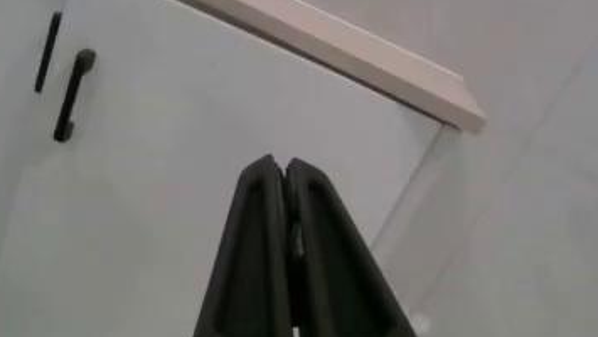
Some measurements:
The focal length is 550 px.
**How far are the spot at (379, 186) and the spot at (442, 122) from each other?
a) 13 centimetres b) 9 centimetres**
b

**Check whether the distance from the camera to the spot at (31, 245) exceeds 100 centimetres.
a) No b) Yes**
a

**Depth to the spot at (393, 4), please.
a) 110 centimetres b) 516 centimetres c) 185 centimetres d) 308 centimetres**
a

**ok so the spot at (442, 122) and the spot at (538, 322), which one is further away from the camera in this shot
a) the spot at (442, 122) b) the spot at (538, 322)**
b

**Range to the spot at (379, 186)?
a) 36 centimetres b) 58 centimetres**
b

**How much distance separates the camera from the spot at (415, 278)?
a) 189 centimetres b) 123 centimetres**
b

